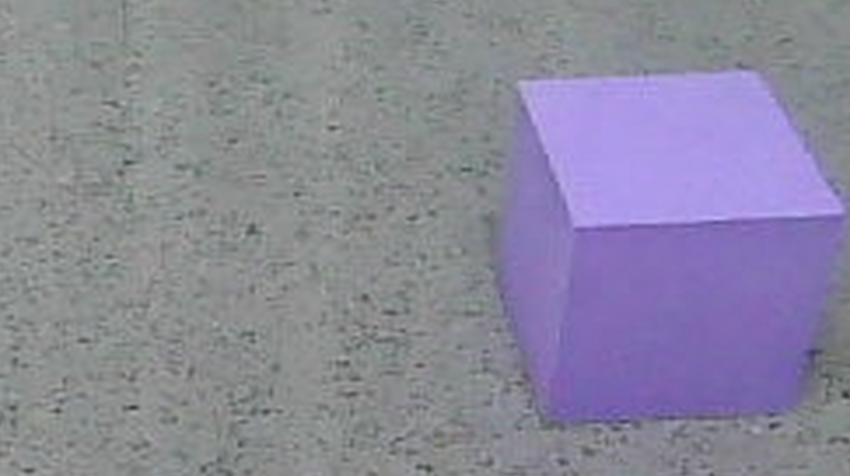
Prompt: How far should the jaws open to grab the purple foam cube? Answer in mm. A rough figure will do. Don't use digits.
Response: Eighty-five millimetres

Prompt: i need the depth for the purple foam cube
Answer in mm. A rough figure will do. Don't use digits.
Response: Three hundred seventy-seven millimetres

